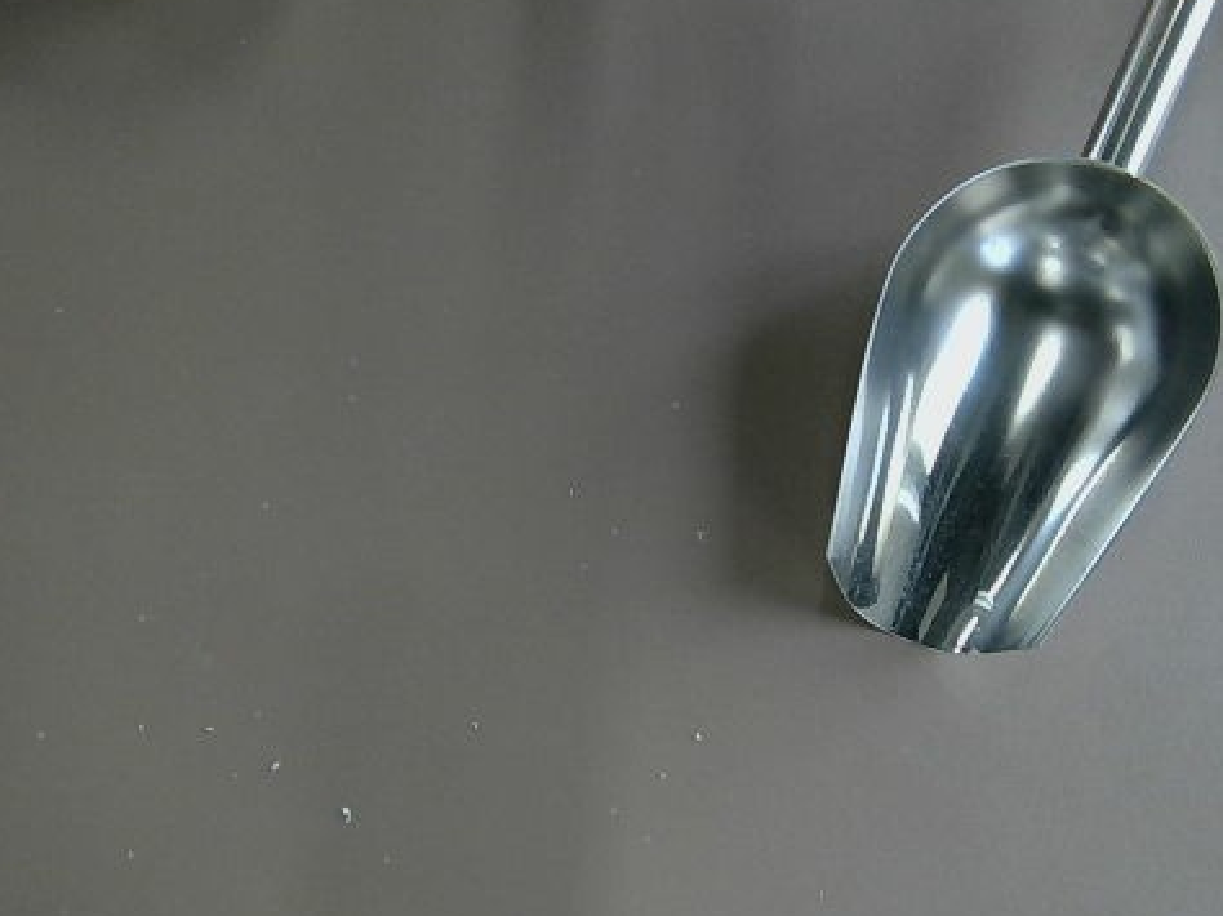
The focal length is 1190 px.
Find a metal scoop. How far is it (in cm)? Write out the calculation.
Pixel: (1043, 339)
Edge pixels: (906, 238), (1218, 316)
Size in pixels = sqrt((1218 - 906)**2 + (316 - 238)**2) = 322 px
Actual size ~ 9.0 cm
Distance = focal length * actual size / size in pixels = 1190 * 9.0 / 322 = 33.3 cm
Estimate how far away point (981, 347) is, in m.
0.362
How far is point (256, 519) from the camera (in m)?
0.384
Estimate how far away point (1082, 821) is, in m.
0.369
